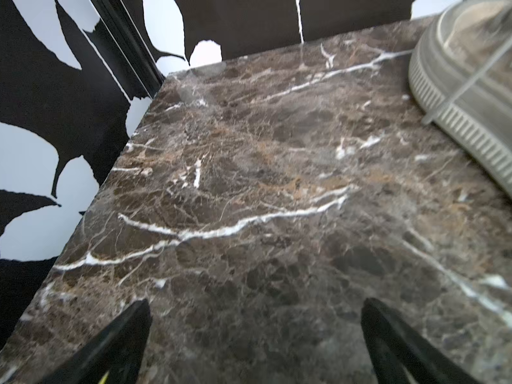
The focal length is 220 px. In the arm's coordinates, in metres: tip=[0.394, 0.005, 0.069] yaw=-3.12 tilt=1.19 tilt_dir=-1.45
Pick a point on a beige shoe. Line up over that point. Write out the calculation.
Beige shoe: pixel (498, 100)
Spot straight below the gripper: (272, 330)
Offset right in the image ≈ 0.175 m
Offset up in the image ≈ 0.116 m
Image right, in the arm's axes = (cos(yaw), sin(yaw)) = (cos(-3.12), sin(-3.12)) = (-1.000, -0.022)
Image up, in the arm's axes = (-sin(yaw), cos(yaw)) = (0.022, -1.000)
Move = offset right * image right + offset up * image up = 0.175 * (-1.000, -0.022) + 0.116 * (0.022, -1.000) = (-0.172, -0.120) m
Goal = tip + move = (0.394, 0.005) + (-0.172, -0.120) = (0.222, -0.115) m
Distance to move = sqrt((-0.172)^2 + (-0.120)^2) = 0.210 m
Lined up to begin with (within 0.02 m)? 0.210 >= 0.02, so no
